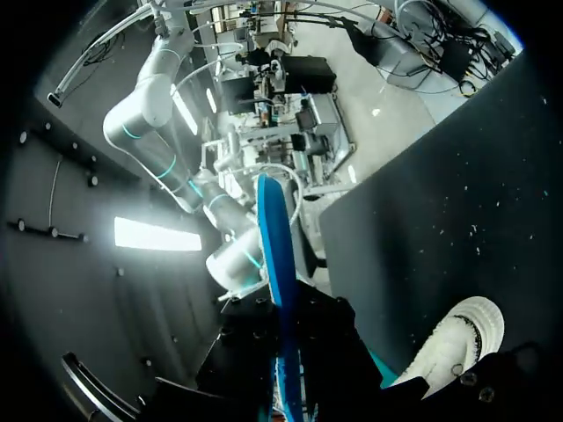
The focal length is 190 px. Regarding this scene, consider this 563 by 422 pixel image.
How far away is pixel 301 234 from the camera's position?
4.029 feet

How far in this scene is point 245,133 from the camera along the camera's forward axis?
1825 millimetres

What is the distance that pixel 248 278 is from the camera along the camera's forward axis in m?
0.388

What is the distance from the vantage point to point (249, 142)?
201.6 centimetres

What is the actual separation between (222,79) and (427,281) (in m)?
5.765

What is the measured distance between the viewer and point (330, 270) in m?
0.610

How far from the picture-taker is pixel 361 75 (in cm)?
111.1

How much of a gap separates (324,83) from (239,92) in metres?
0.929

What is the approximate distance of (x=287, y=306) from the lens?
3.32 inches

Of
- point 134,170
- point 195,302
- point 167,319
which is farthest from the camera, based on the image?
point 195,302

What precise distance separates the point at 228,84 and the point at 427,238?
2134mm

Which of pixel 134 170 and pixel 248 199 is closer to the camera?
pixel 248 199

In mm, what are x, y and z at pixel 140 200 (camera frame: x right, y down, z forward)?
(-2299, -241, 2246)

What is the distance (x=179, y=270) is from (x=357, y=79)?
4214mm

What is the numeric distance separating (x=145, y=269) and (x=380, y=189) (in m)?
3.268

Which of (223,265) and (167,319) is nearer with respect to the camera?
(223,265)

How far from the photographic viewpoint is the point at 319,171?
2790 mm

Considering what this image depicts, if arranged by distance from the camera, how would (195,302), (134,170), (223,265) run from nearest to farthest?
1. (223,265)
2. (134,170)
3. (195,302)

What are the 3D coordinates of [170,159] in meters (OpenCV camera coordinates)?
(-0.321, -0.156, 0.422)

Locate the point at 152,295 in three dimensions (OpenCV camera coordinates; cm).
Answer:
(-222.9, 132.3, 228.4)

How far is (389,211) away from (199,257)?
4763mm

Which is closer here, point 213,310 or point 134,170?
point 134,170

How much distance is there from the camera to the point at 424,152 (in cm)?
15.5
